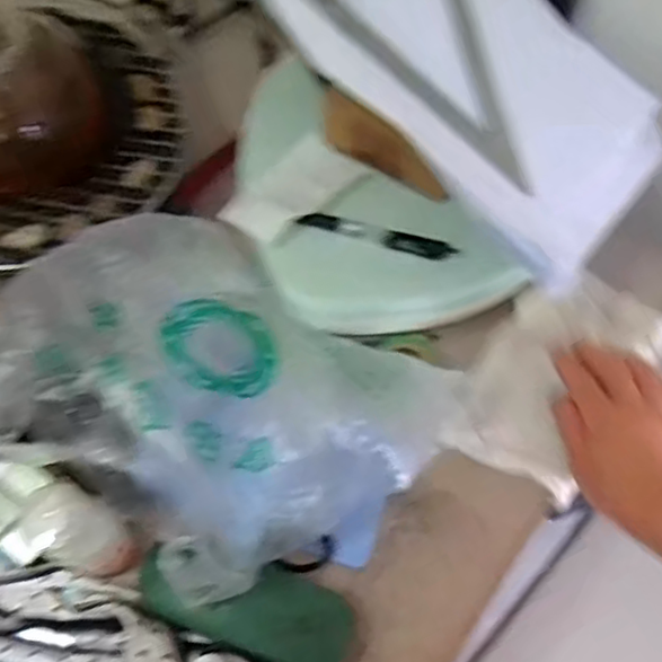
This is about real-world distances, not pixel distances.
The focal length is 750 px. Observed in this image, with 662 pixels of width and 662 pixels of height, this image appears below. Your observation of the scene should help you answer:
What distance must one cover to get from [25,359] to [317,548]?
26.0cm

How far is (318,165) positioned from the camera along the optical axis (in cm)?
60.5

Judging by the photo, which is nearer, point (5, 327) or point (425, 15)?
point (5, 327)

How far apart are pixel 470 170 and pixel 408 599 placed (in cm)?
32.5

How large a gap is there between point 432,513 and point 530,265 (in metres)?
0.22

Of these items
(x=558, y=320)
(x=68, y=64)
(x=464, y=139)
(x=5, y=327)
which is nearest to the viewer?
(x=5, y=327)

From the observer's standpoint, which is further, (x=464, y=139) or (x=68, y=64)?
(x=68, y=64)

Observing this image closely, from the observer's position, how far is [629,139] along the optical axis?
1.961 ft

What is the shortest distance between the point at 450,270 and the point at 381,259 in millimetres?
53

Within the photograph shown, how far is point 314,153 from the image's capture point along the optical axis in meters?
0.61

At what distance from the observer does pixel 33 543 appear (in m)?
0.56

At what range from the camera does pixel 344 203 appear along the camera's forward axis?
0.59 m

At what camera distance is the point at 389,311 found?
0.58 m

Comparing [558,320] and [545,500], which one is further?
[558,320]

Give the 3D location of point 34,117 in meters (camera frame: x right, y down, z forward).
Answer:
(-0.220, -0.158, 0.575)

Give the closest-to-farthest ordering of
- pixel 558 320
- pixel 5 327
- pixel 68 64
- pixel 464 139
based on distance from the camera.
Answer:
pixel 5 327 → pixel 464 139 → pixel 68 64 → pixel 558 320

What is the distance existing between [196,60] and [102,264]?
0.37 m

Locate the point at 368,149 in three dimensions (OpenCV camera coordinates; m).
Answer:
(0.030, -0.144, 0.605)

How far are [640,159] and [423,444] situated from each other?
0.29 m

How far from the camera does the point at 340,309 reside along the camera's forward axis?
580 millimetres

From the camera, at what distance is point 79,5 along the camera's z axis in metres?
0.68

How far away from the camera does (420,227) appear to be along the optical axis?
0.58 metres

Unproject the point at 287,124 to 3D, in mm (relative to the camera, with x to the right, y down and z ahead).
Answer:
(-35, -166, 617)
